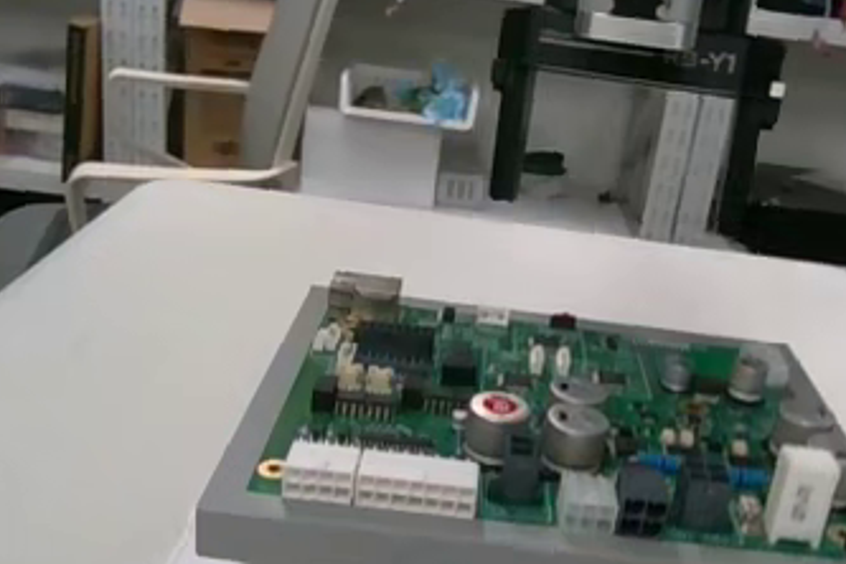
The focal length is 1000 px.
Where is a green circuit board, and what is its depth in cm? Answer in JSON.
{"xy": [417, 379], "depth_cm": 32.9}
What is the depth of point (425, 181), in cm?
285.4
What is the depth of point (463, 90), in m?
2.813
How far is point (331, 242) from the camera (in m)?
0.885
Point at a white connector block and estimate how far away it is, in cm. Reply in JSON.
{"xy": [804, 491], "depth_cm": 26.2}
